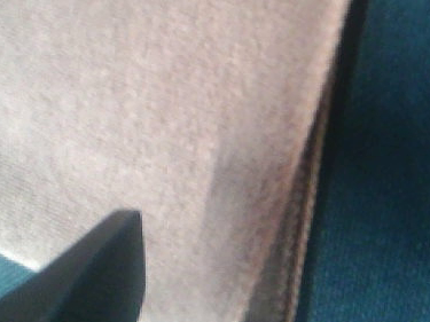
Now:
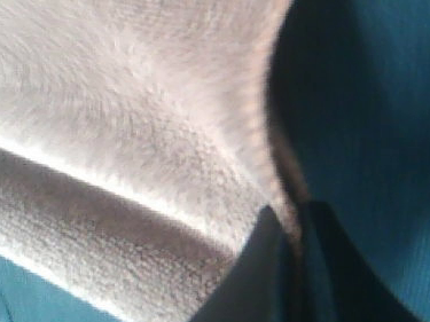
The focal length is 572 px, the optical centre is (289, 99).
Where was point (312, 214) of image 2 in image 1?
on the gripper
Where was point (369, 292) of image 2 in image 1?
on the gripper
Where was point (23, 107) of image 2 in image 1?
out of view
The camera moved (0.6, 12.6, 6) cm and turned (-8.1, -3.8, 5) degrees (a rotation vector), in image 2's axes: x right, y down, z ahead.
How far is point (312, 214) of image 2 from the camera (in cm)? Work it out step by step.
Same point in image 1: it moves with the camera, so can't triangulate
Depth ≈ 10.9 cm
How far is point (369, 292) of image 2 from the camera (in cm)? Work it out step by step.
Same point in image 1: it moves with the camera, so can't triangulate
Depth ≈ 8.3 cm
